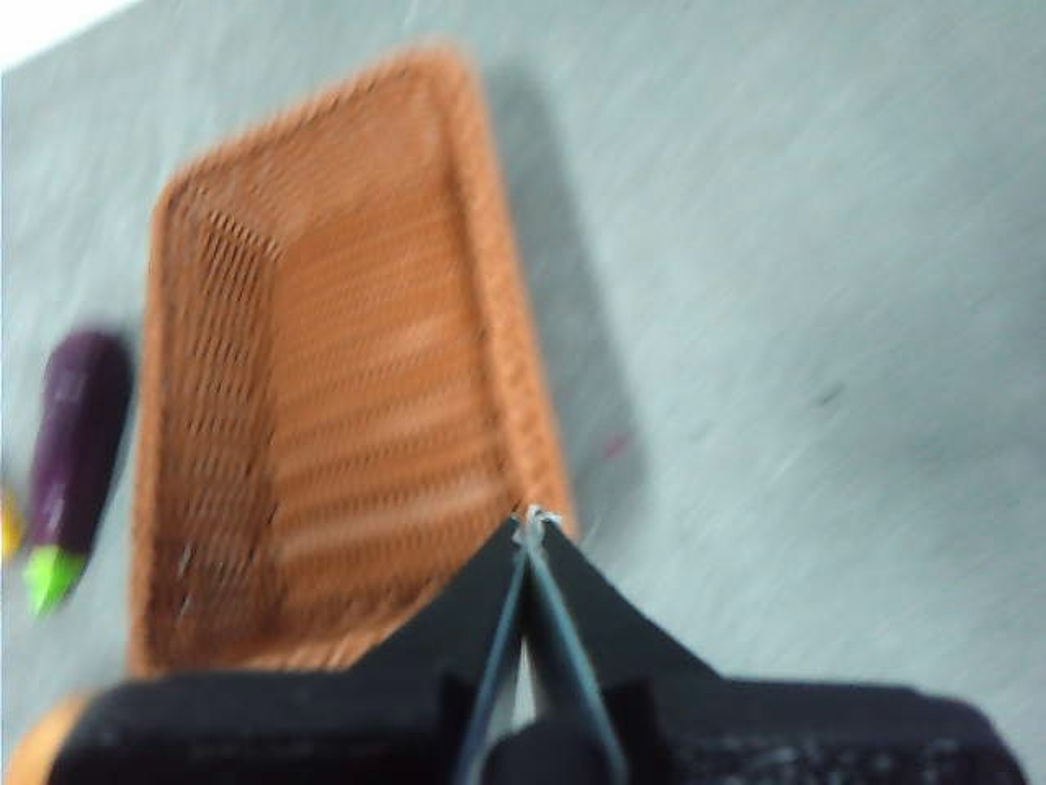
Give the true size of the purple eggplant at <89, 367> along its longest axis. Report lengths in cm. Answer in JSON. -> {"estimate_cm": 15.4}
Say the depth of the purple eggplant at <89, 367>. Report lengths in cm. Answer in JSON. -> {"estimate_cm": 42.7}
